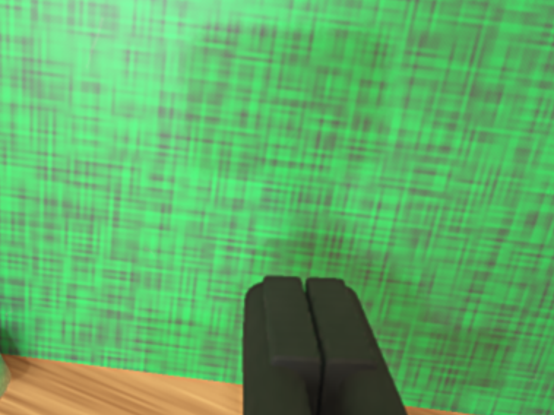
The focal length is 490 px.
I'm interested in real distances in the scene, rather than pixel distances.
how far away is point (x=369, y=195) from point (x=537, y=325)
Roughly is fine. Answer: 6cm.
Tell me the distance from the viewpoint to point (x=66, y=103). Roughly is fine. Answer: 12cm.
Need the closer of point (x=537, y=325) and point (x=325, y=124) to the camera. Answer: Point (x=325, y=124).
Is point (x=217, y=70) more than 5.3cm from where the picture was taken? Answer: Yes.
Which is closer to where the photo was taken from, point (x=151, y=70) or point (x=525, y=282)? Answer: Point (x=151, y=70).
